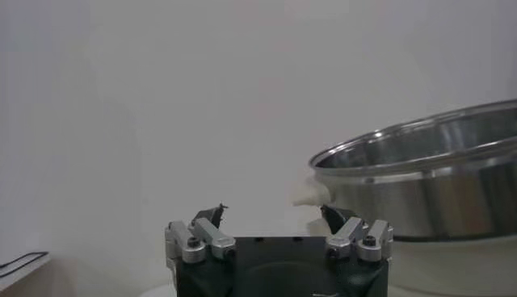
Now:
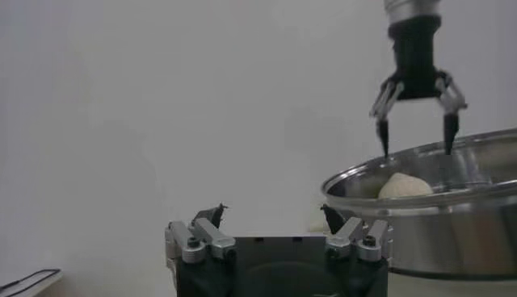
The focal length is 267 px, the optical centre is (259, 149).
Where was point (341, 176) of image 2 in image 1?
[329, 152]
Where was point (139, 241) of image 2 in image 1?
[128, 223]
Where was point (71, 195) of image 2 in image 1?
[56, 178]
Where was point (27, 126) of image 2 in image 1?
[5, 106]
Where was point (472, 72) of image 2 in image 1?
[460, 50]
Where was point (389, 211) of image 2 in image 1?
[375, 178]
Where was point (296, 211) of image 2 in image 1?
[285, 190]
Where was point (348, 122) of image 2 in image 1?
[337, 100]
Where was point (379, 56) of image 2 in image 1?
[368, 33]
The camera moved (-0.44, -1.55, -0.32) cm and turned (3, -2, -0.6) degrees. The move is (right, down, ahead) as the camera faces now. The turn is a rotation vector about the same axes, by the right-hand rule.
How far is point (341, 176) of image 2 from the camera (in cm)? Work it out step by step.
In image 1: (329, 152)
Lens distortion: small
Corrected for the turn = (329, 152) rotated by (-3, 2, 0.6) degrees = (339, 167)
Shift in y = 167 - 176 = -9 px, too small to triangulate
Depth by eye ≈ 41.8 cm
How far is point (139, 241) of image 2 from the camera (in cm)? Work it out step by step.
In image 1: (128, 223)
Lens distortion: small
Corrected for the turn = (128, 223) rotated by (-3, 2, 0.6) degrees = (137, 236)
Shift in y = 236 - 241 = -5 px, too small to triangulate
Depth by eye ≈ 63.1 cm
